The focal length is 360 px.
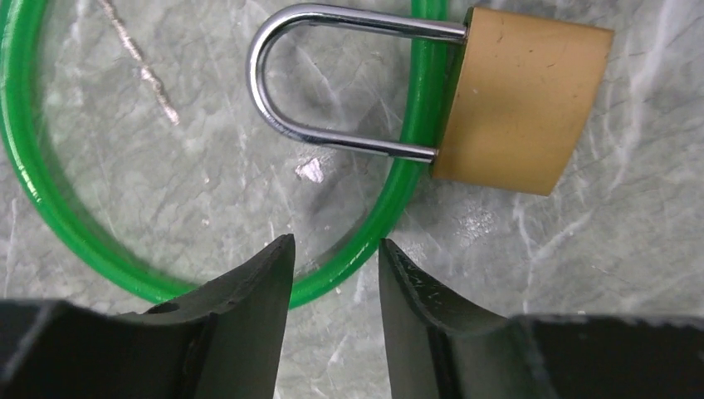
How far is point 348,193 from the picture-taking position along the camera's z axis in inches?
6.25

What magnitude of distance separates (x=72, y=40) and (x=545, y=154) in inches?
7.88

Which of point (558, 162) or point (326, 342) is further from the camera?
point (326, 342)

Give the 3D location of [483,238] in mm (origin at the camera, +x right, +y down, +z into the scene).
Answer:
(57, 16, 155)

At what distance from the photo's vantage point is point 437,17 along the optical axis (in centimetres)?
12.3

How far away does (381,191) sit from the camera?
0.155 m

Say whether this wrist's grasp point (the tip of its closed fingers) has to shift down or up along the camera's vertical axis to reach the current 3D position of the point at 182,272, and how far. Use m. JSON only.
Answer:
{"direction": "down", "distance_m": 0.021}

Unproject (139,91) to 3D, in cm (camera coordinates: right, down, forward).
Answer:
(-9.5, -5.0, 15.9)

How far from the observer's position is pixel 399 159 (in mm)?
141

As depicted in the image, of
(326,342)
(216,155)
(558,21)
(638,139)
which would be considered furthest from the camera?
(326,342)

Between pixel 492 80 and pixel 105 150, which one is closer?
pixel 492 80

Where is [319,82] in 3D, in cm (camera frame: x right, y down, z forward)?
(-1.3, -4.8, 14.4)

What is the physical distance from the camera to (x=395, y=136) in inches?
5.75

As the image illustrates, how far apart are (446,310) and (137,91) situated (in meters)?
0.161

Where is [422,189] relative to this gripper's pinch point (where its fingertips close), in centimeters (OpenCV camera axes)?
(3.6, -2.2, 0.3)

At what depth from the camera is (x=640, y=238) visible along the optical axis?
143 millimetres

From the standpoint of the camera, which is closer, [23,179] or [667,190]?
[667,190]

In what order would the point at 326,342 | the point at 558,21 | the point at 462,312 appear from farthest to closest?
the point at 326,342 → the point at 558,21 → the point at 462,312

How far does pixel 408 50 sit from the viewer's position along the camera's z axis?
133 millimetres

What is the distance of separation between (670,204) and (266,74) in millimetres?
166

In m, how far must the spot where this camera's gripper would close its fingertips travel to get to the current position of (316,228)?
0.022

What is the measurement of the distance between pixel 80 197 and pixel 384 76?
170 millimetres

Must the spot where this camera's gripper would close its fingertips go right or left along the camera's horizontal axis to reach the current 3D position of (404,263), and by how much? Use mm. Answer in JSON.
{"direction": "right", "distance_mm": 23}

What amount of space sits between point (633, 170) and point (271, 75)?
0.145 meters

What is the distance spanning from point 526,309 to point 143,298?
19.4 cm

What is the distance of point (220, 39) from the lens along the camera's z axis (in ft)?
0.474

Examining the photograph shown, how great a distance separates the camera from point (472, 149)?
0.123 meters
